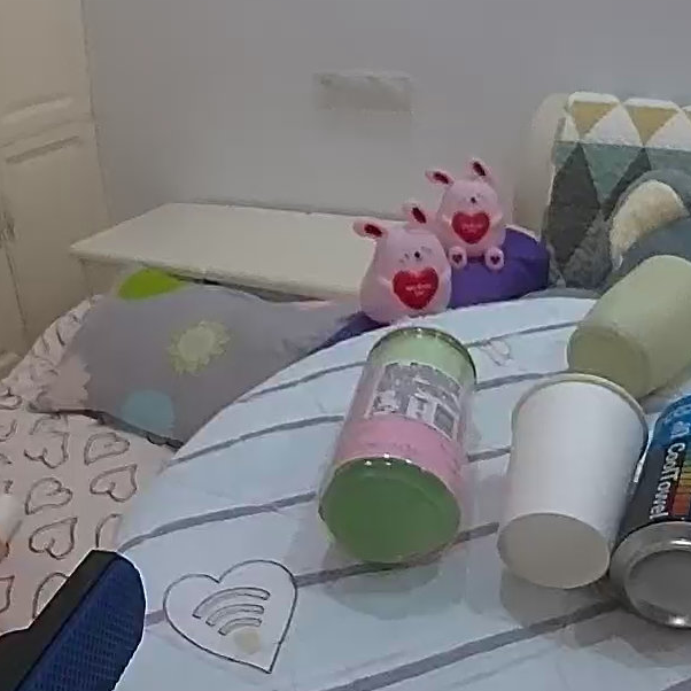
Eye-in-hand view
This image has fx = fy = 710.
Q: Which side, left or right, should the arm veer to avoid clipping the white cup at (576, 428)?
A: left
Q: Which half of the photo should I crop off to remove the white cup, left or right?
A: right
